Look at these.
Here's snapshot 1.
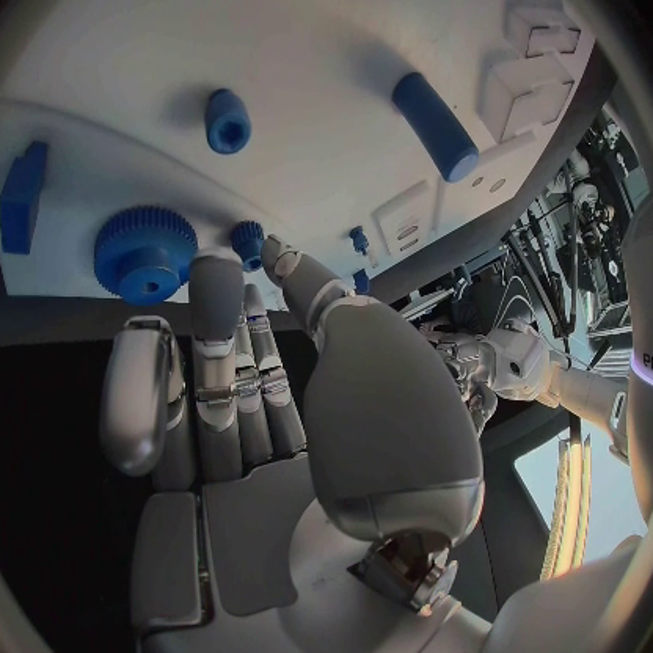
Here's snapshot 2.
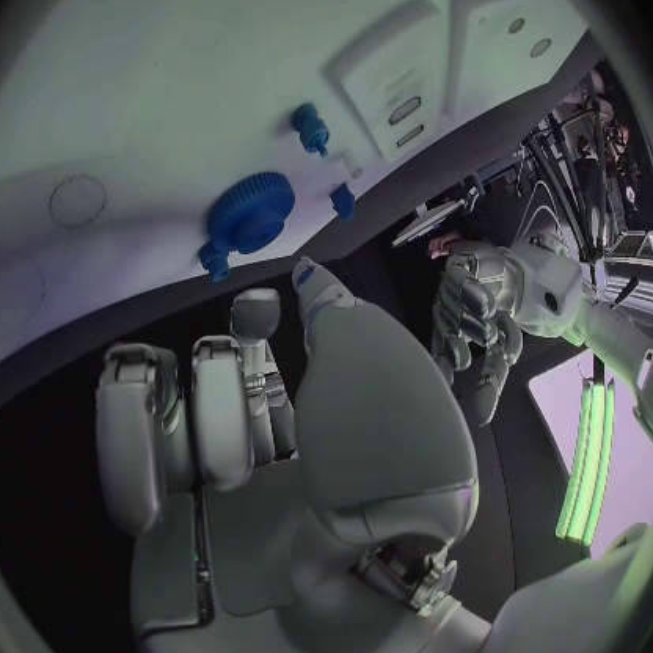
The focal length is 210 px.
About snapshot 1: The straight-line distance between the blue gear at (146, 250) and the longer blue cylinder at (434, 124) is 130 millimetres.
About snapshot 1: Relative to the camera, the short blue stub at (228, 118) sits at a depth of 43 millimetres.
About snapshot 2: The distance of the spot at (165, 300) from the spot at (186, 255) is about 76 millimetres.
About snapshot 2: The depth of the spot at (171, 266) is 124 millimetres.
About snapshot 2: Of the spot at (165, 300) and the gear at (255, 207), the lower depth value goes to the gear at (255, 207).
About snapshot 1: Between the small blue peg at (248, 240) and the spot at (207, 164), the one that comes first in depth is the spot at (207, 164).
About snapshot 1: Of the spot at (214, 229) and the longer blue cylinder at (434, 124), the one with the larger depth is the spot at (214, 229).
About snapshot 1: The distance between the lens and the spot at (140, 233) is 69 millimetres.
